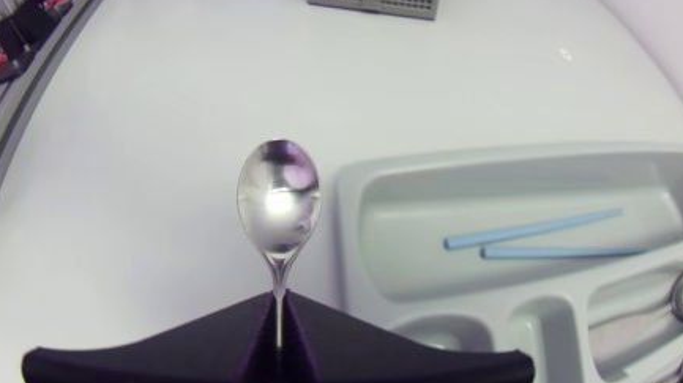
Query: Q: distance between the metal spoon at pixel (x=278, y=204) and point (x=115, y=71)?
[1] 21.7 centimetres
[2] 67.8 centimetres
[3] 31.7 centimetres
[4] 46.4 centimetres
Result: 3
Query: Next, the distance between point (x=541, y=344) and point (x=494, y=197).
[1] 10.0 centimetres
[2] 7.0 centimetres
Result: 1
Query: Tell me: the metal spoon at pixel (x=278, y=204) or point (x=115, y=71), which is nearer the camera?
[1] point (x=115, y=71)
[2] the metal spoon at pixel (x=278, y=204)
Result: 2
Query: For this image, determine the depth of point (x=544, y=85).
[1] 95.5 centimetres
[2] 31.1 centimetres
[3] 54.5 centimetres
Result: 2
Query: Give me the direct distance from point (x=156, y=59) to point (x=84, y=74).
[1] 9.4 centimetres
[2] 14.4 centimetres
Result: 1
